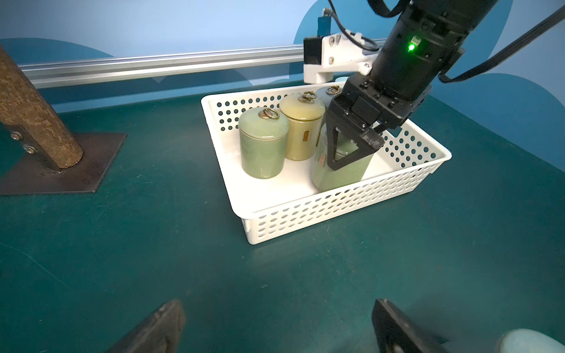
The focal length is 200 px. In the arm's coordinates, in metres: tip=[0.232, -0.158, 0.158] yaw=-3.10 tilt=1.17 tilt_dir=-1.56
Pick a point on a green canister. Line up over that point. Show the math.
Green canister: pixel (263, 125)
Going straight down, the gripper lands at: (267, 340)
Offset right in the picture ≈ -0.017 m
Offset up in the picture ≈ 0.230 m
Picture right, in the arm's axes = (cos(yaw), sin(yaw)) = (cos(-3.10), sin(-3.10)) = (-0.999, -0.042)
Picture up, in the arm's axes = (-sin(yaw), cos(yaw)) = (0.042, -0.999)
Move = offset right × picture right + offset up × picture up = -0.017 × (-0.999, -0.042) + 0.230 × (0.042, -0.999) = (0.027, -0.229) m
New position = tip + move = (0.232, -0.158) + (0.027, -0.229) = (0.259, -0.387) m
Distance to move = √(0.027² + (-0.229)²) = 0.231 m
Lined up before moving (within 0.02 m)? 0.231 ≥ 0.02, so no
